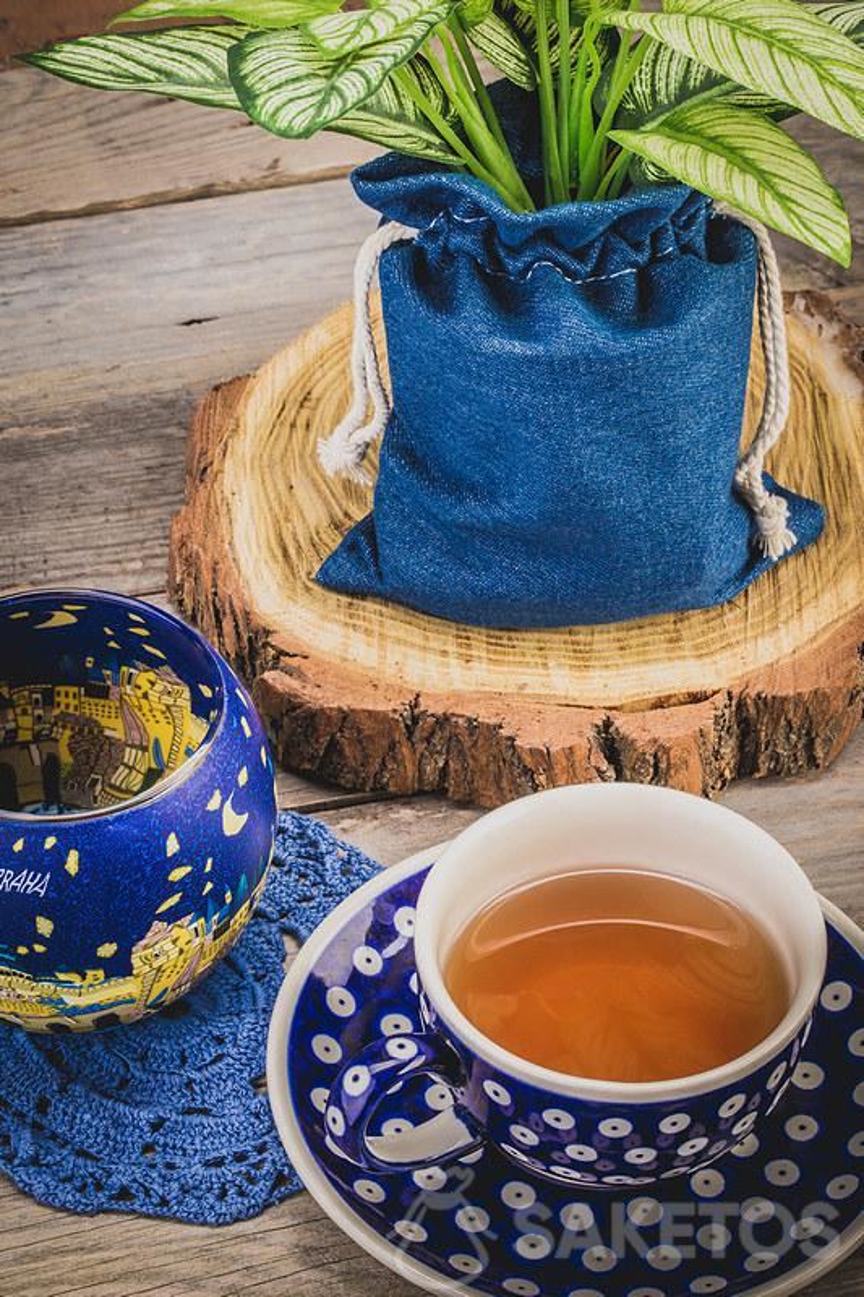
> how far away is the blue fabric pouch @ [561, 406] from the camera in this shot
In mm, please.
About 668 mm.
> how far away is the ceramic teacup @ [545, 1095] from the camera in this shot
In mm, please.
About 520 mm.
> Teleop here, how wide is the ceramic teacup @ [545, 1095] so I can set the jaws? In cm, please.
About 9.0 cm.
